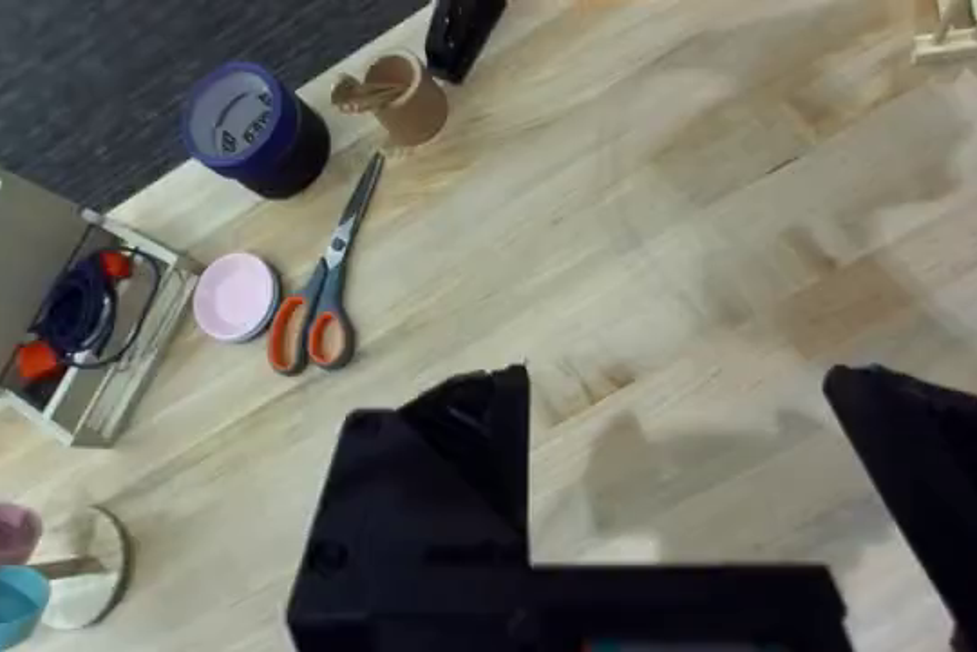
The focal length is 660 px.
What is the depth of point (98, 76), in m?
1.728
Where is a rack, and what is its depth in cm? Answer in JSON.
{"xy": [954, 38], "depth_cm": 47.1}
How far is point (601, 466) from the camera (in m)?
0.482
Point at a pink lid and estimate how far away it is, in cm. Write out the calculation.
Location: (234, 299)
Edge pixels: (235, 254), (235, 341)
Apparent size = 341 - 254 = 87 px
Physical size: about 7.9 cm
Depth = focal length * physical size / apparent size = 660 * 7.9 / 87 = 59.9 cm
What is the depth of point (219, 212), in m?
0.626
